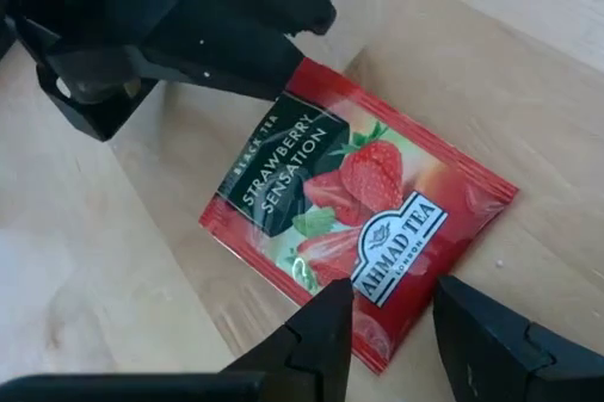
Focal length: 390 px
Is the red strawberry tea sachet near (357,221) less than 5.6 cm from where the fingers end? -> yep
